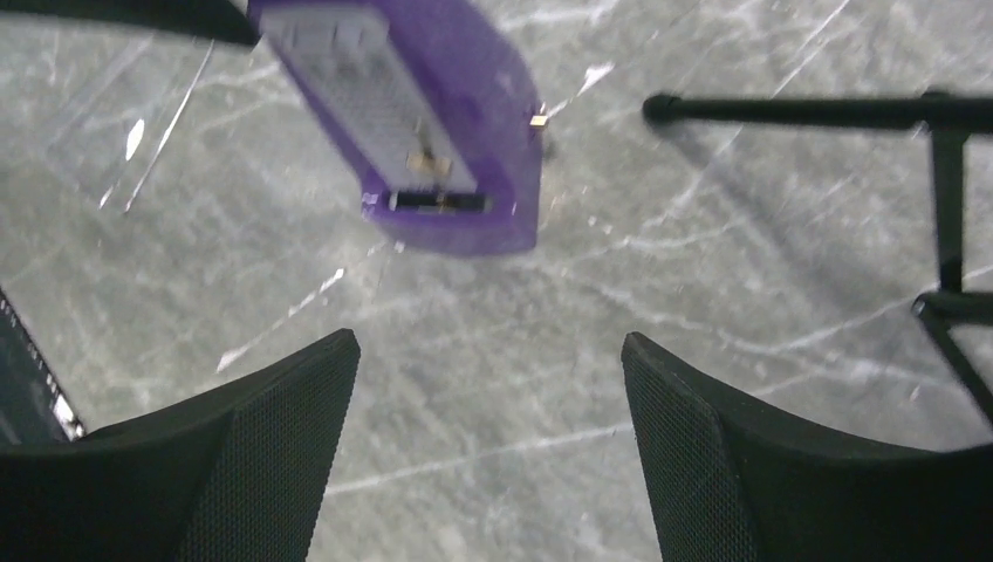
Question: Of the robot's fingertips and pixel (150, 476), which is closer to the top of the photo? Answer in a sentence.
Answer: The robot's fingertips are nearer the top of the photo than pixel (150, 476).

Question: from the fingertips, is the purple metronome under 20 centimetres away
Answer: yes

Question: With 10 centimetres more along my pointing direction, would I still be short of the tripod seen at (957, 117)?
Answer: no

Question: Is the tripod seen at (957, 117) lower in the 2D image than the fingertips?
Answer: No.

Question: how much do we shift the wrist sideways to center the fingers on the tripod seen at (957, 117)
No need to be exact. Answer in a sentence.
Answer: Compared with the fingertips, the tripod seen at (957, 117) sits off to the side by 14 centimetres to the right.

